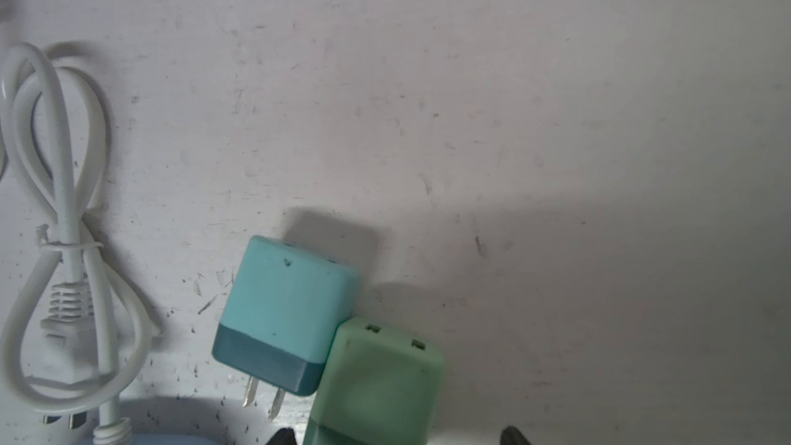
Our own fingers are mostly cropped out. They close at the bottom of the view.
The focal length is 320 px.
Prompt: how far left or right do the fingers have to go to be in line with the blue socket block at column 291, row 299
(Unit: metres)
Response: Roughly 0.035 m to the left for the blue socket block at column 291, row 299.

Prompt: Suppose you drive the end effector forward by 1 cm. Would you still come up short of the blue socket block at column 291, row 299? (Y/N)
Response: Y.

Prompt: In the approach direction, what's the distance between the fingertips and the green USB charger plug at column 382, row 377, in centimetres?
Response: 1.6 cm from the fingertips.

